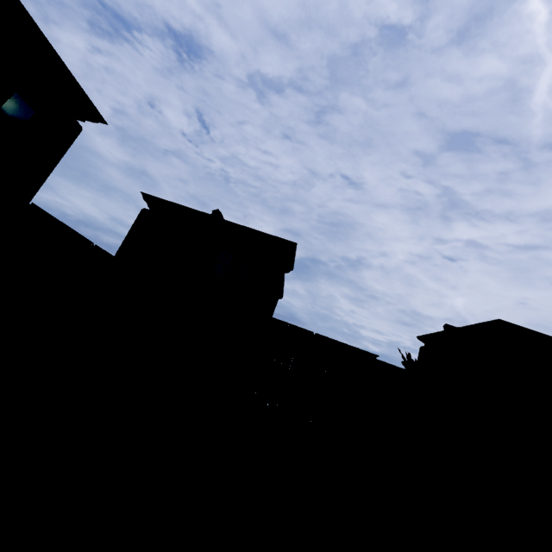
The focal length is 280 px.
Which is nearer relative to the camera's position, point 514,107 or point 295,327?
point 295,327

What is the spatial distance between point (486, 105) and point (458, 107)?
6645mm

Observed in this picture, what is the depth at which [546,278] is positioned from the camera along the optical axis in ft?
245

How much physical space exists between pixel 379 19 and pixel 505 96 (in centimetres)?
4089

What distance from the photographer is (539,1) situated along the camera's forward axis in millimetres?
67625

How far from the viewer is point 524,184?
251 feet

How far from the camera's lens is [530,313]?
247 feet

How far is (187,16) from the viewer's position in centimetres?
7862

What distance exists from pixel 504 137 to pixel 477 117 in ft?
30.5

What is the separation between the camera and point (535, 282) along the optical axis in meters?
75.6

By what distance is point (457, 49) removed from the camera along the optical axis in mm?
75812

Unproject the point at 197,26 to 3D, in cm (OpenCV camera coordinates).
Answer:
(-2275, -7198, 7956)

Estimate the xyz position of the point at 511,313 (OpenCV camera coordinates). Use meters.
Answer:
(65.73, 10.49, 77.19)

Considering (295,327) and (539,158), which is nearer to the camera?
(295,327)

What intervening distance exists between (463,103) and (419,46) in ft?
66.5

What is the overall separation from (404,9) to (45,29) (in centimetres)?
9644

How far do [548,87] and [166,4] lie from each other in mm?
104629

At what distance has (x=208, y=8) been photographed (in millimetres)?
78312

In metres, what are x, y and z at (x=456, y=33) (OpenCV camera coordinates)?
(48.94, -65.76, 74.75)

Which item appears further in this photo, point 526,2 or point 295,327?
point 526,2

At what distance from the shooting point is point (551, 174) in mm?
73875
